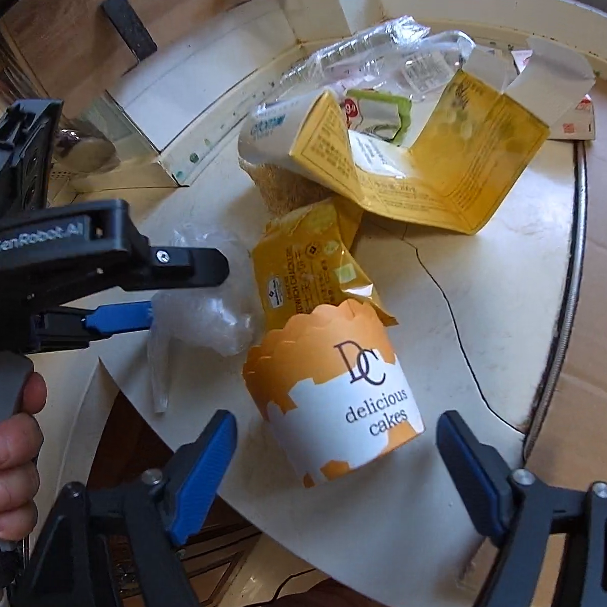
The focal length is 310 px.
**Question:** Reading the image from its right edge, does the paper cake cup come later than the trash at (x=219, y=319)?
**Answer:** No.

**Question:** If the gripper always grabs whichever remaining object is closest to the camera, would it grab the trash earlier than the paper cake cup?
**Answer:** No.

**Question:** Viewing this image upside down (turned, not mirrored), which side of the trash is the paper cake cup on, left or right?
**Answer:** Left.

